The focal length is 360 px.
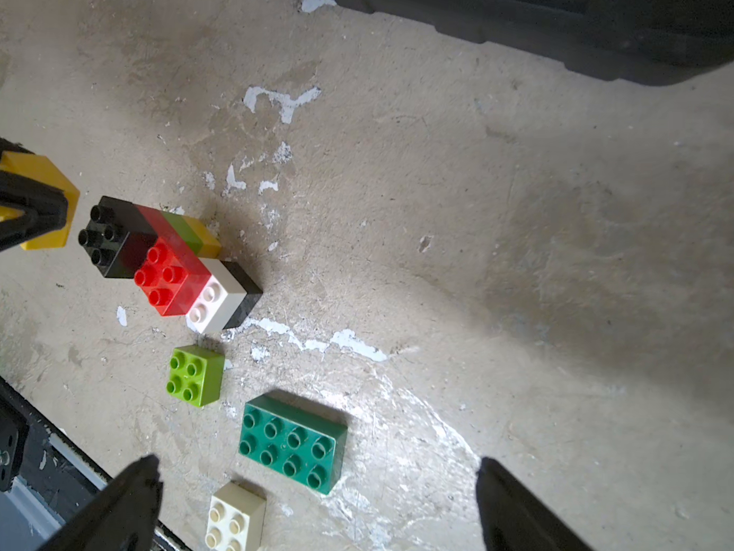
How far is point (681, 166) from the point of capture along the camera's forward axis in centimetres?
18.1

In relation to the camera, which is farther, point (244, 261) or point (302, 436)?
point (244, 261)

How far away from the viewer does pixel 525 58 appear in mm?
199

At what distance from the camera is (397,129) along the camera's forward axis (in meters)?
0.216

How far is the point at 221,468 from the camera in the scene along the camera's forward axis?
0.803ft

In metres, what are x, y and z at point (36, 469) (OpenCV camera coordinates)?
(-0.325, 0.178, 0.304)

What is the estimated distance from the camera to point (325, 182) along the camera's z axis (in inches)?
8.97

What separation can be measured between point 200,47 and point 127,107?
0.286 ft

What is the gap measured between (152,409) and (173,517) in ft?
0.257

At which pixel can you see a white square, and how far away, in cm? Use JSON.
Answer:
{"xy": [237, 521], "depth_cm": 21.4}

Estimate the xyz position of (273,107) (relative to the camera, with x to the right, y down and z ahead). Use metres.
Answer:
(-0.066, -0.109, 0.240)

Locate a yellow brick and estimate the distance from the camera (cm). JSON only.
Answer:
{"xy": [52, 239], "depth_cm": 15.4}

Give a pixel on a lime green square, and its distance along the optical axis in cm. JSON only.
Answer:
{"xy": [195, 376], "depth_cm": 22.6}

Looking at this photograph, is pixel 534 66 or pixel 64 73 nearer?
pixel 534 66

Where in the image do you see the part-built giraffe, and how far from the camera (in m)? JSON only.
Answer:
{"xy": [167, 257], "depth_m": 0.191}

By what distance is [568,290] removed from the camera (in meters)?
0.191

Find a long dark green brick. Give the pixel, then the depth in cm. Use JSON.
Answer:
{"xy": [291, 444], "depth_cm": 20.4}

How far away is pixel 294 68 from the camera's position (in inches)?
9.32

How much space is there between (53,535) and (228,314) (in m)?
0.159

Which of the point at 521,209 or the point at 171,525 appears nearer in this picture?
the point at 521,209

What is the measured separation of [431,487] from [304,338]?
4.17 inches

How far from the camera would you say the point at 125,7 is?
0.287 metres
